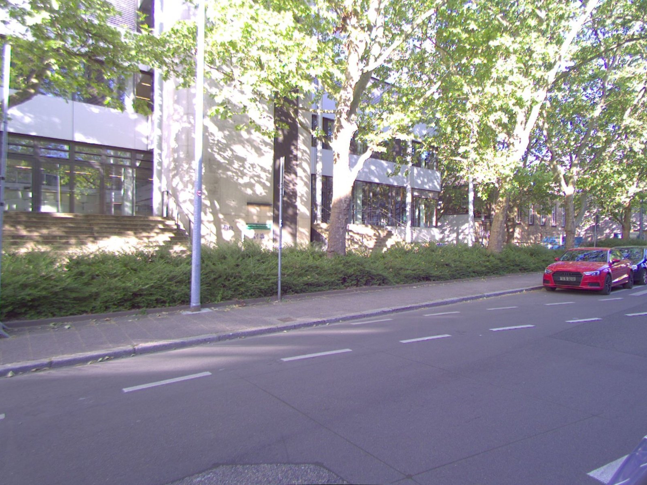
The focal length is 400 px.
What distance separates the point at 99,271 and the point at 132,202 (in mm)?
12984

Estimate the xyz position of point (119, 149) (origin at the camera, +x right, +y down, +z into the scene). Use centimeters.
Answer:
(-1054, -460, 2098)

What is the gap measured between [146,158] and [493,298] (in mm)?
19146

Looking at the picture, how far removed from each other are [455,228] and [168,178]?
3380 centimetres

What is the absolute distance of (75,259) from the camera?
8.23 m

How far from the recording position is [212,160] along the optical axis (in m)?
16.8

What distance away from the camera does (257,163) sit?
18080 millimetres

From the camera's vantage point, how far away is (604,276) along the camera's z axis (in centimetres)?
1171

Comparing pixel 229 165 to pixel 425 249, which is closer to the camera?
pixel 425 249

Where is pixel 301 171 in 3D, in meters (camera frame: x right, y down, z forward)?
(-1.08, -3.34, 19.52)

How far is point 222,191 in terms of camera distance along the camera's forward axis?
1707 cm

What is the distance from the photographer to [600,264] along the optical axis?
38.8ft

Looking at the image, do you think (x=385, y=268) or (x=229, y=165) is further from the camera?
(x=229, y=165)

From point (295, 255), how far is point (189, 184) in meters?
7.78

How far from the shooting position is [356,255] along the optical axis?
451 inches

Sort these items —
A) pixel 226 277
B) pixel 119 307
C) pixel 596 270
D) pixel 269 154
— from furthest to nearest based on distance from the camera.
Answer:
1. pixel 269 154
2. pixel 596 270
3. pixel 226 277
4. pixel 119 307

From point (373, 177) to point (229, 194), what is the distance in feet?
47.7

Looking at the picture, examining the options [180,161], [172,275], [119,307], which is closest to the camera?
[119,307]

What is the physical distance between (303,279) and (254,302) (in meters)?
1.52

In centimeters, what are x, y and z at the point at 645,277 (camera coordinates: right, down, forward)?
(1209, 128, 1472)

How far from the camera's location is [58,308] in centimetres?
695

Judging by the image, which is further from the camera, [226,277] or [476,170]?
[476,170]

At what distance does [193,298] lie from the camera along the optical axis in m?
8.05
